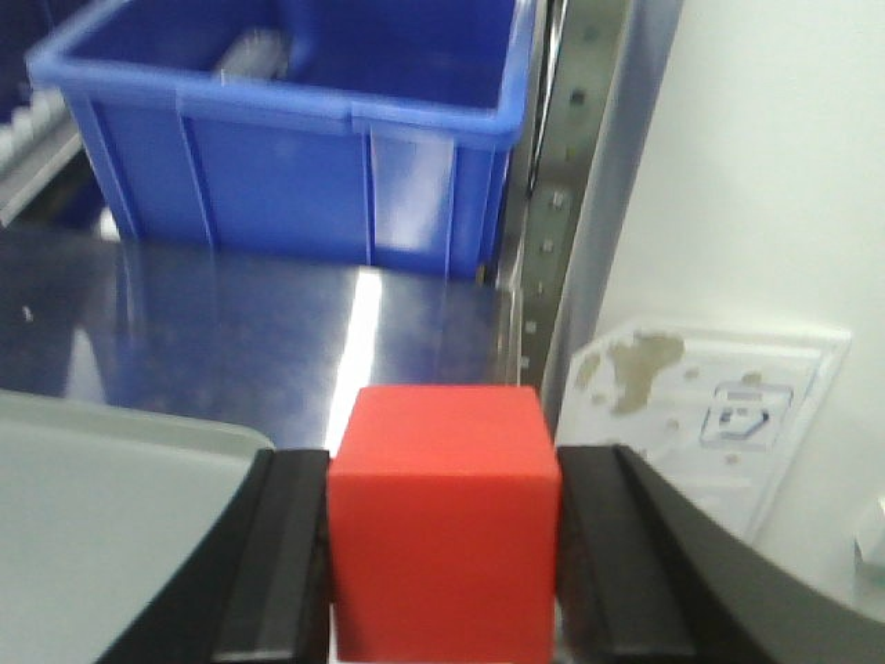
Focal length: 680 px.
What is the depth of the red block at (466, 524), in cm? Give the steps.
Actual size: about 3.2 cm
Opposite edges: (329, 523), (556, 525)
Size in the image = sqrt((556 - 329)^2 + (525 - 523)^2) = 227 px
Distance from the camera = focal length * actual size / size in the image = 680 * 3.2 / 227 = 9.6 cm
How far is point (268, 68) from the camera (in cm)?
73.4
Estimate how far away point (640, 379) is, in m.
0.833
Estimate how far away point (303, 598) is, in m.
0.079
